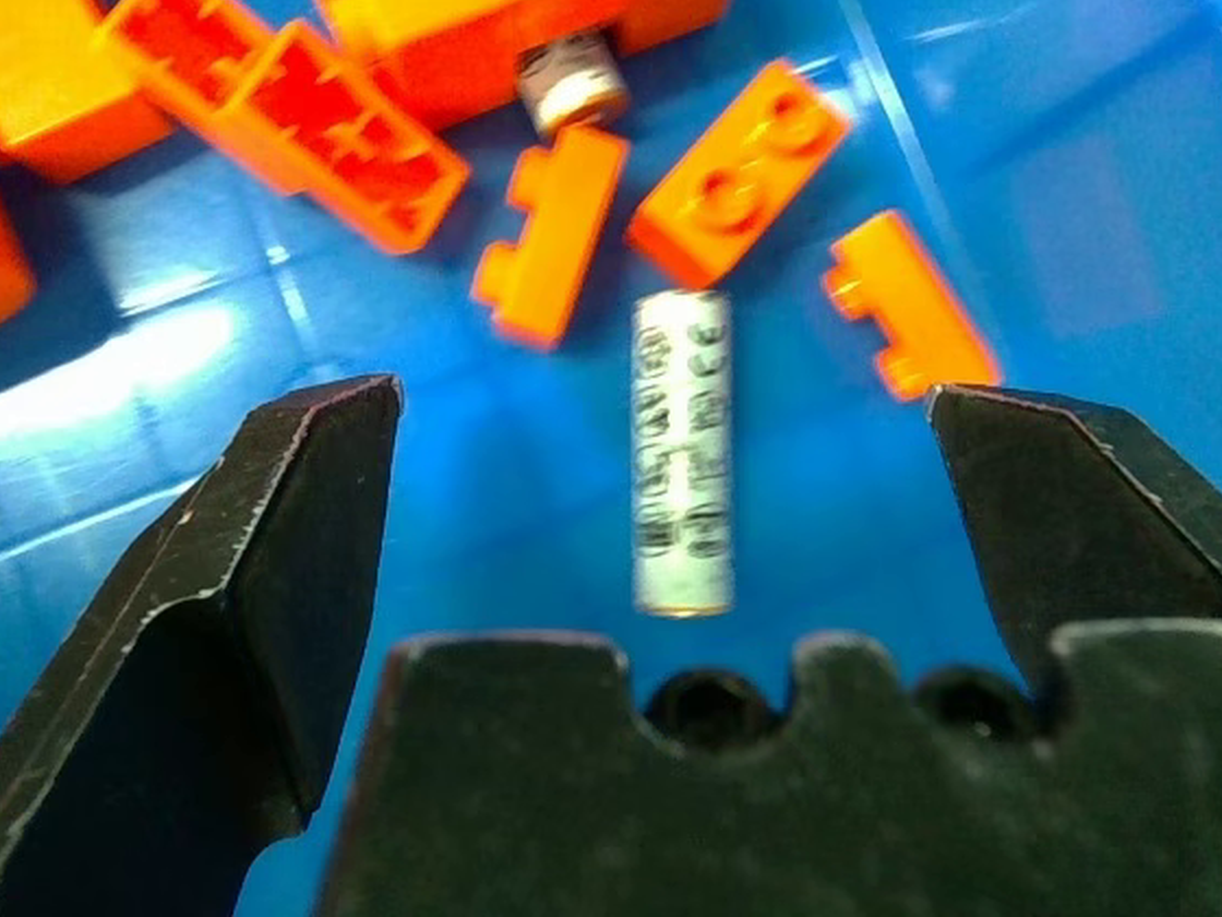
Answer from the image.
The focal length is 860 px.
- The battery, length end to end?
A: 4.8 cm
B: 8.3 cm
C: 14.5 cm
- A: 4.8 cm
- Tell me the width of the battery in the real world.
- 1.5 cm
